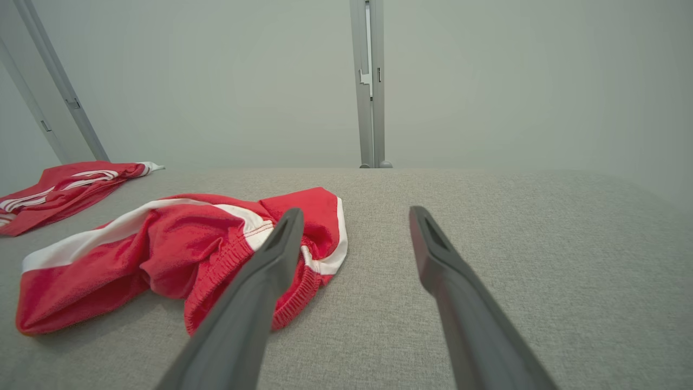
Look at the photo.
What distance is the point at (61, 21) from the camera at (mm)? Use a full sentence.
Measured from the camera, the point at (61, 21) is 740 mm away.
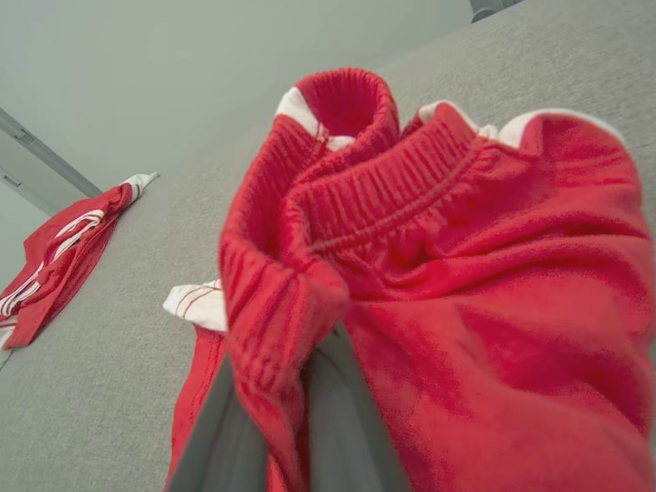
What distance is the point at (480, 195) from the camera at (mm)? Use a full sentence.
Measured from the camera, the point at (480, 195) is 121 mm away.
